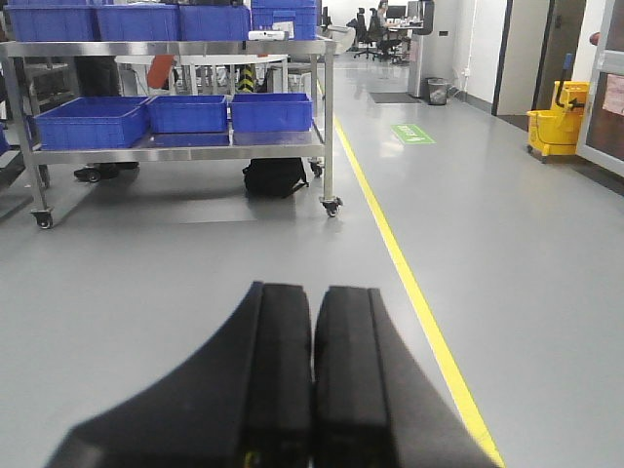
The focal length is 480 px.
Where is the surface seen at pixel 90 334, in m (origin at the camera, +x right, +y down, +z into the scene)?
(-0.677, 0.390, 1.561)

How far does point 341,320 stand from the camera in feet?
0.322

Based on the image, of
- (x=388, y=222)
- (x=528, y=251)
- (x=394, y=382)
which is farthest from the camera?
(x=388, y=222)

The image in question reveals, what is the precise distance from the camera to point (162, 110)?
99.60 inches

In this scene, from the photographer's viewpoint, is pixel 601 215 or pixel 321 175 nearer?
pixel 601 215

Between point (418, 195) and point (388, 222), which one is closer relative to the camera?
point (388, 222)

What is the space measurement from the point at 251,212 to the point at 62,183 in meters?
1.247

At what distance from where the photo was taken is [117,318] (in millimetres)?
1647

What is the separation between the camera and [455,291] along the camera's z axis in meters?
1.808

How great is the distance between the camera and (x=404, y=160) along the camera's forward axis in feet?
11.017

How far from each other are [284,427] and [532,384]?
152.0 cm

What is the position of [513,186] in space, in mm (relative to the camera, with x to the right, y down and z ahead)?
(1266, -164, 2865)

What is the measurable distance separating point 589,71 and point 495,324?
104.69 inches

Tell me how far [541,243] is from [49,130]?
7.510 feet

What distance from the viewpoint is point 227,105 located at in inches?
111.31

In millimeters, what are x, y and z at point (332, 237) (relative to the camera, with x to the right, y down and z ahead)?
(152, 107, 2218)

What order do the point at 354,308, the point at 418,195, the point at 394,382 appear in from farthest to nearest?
1. the point at 418,195
2. the point at 354,308
3. the point at 394,382

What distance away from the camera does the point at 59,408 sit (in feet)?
4.206

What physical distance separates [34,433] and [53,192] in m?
1.845

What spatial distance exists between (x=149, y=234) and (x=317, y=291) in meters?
0.905

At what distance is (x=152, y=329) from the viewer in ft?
5.217

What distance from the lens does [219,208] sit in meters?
2.540

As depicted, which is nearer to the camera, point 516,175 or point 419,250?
point 419,250
